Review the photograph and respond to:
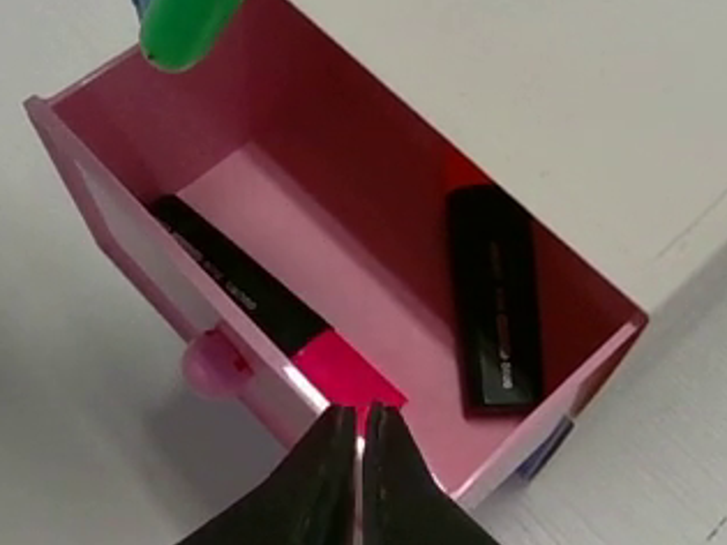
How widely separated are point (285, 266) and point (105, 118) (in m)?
0.073

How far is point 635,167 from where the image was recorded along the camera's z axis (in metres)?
0.229

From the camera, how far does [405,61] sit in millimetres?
243

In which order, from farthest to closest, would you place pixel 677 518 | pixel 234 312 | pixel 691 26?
pixel 677 518 > pixel 691 26 > pixel 234 312

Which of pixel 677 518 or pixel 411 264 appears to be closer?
pixel 411 264

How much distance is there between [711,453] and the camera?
357mm

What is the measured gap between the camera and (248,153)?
0.317 meters

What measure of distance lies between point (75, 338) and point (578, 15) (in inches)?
9.38

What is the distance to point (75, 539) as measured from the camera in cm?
33.7

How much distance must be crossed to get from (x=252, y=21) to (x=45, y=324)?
6.78 inches

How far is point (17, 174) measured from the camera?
413mm

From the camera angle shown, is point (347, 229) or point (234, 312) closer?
point (234, 312)

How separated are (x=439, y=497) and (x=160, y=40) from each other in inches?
4.79

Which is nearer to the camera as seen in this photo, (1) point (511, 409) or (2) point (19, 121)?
(1) point (511, 409)

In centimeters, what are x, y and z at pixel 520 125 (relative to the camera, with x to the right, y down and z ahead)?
(4.1, -3.8, 23.4)

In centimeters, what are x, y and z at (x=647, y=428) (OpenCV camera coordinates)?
(11.6, 6.4, 36.2)

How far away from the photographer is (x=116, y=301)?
1.260 feet

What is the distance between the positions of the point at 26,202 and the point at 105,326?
73mm

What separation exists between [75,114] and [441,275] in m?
0.121

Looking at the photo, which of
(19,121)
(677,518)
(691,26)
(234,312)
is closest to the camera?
(234,312)

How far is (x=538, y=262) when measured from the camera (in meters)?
0.285

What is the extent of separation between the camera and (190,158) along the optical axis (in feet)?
0.988

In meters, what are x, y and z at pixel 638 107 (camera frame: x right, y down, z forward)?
(0.072, -0.043, 0.238)
